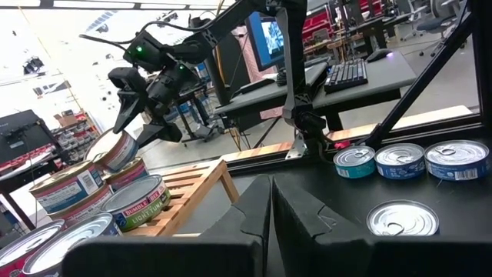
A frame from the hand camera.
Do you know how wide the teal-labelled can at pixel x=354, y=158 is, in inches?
About 3 inches
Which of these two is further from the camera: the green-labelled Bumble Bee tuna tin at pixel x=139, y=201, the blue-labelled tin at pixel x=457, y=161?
The blue-labelled tin
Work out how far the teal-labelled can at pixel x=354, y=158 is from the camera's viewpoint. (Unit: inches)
About 21 inches
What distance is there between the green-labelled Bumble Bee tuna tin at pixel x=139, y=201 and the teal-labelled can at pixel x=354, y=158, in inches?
About 17 inches
